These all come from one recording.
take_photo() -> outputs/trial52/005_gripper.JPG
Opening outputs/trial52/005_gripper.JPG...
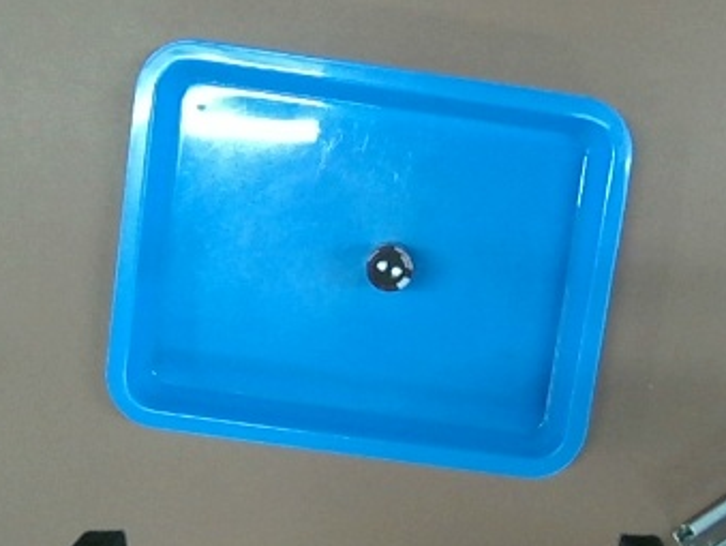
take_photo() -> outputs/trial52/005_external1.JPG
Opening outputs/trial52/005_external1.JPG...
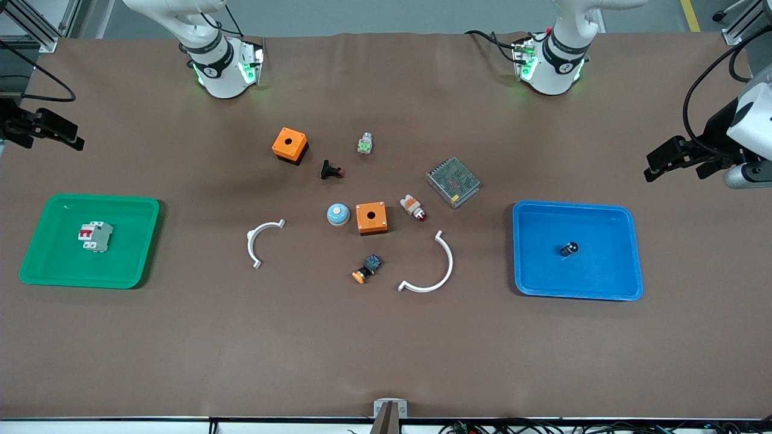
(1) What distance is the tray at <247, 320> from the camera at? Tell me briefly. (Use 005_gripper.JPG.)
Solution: The camera is 602 millimeters from the tray at <247, 320>.
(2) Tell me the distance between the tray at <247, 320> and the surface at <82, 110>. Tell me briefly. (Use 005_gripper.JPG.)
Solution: I get 186 millimeters.
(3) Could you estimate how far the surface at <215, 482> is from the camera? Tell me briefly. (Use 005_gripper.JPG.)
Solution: I'd estimate 619 millimeters.
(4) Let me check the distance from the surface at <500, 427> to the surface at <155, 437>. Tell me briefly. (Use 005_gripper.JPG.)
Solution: Looks like 251 millimeters.
